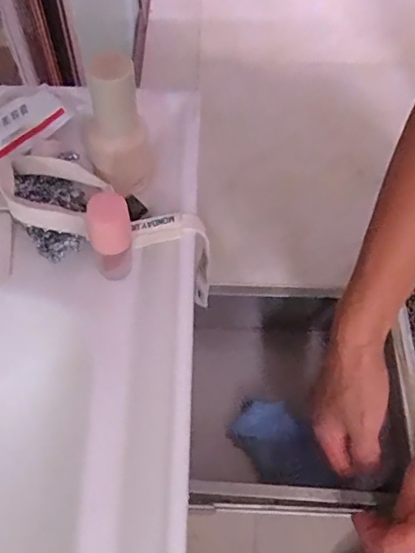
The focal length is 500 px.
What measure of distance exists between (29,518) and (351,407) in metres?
0.26

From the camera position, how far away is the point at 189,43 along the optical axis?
5.024ft

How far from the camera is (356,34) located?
1.63 m

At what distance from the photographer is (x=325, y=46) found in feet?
5.31

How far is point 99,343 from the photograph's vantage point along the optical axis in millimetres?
310

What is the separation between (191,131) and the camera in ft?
1.21

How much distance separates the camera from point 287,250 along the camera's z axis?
47.49 inches

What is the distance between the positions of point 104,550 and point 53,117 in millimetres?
292

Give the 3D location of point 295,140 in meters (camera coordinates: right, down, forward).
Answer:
(0.227, -0.349, 1.396)

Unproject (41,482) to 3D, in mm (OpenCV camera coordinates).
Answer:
(-123, 153, 343)

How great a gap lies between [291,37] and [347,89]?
0.901 feet

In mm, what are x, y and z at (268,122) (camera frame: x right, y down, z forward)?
(157, -407, 1431)

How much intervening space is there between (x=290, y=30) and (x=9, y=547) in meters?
1.66

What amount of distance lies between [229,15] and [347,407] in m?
1.53

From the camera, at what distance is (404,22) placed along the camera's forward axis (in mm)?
1609

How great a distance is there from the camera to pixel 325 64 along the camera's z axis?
5.203 ft

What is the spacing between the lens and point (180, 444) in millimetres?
257
